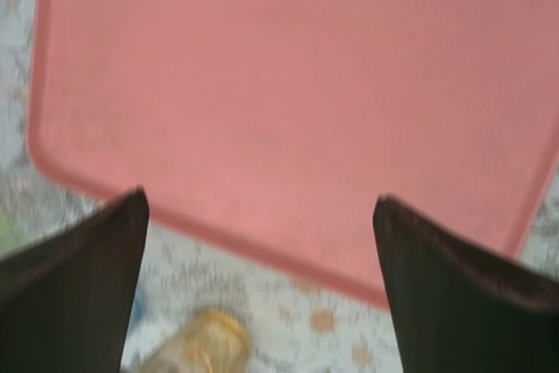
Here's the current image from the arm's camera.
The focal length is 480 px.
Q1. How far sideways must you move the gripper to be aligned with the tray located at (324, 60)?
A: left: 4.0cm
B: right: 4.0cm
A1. B: right: 4.0cm

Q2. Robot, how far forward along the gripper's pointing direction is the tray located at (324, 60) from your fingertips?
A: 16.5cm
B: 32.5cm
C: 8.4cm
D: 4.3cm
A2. A: 16.5cm

